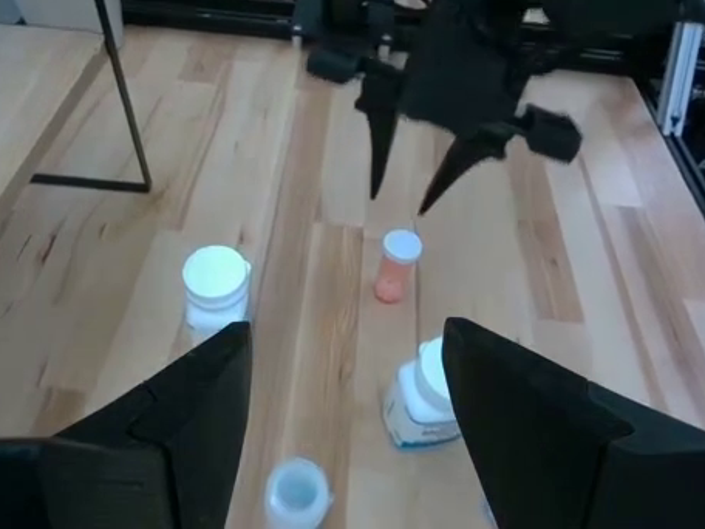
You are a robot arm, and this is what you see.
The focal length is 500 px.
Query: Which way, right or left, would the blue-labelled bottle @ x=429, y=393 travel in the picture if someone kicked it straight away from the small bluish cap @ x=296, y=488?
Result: right
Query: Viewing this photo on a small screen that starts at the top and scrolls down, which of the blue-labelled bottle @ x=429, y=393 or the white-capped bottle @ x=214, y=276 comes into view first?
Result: the white-capped bottle
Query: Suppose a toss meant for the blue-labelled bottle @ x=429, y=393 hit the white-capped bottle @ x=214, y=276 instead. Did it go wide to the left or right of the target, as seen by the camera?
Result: left
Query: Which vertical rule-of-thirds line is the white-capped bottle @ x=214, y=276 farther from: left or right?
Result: right
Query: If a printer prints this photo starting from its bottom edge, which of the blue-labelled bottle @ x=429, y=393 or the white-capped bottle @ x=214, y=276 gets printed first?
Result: the blue-labelled bottle
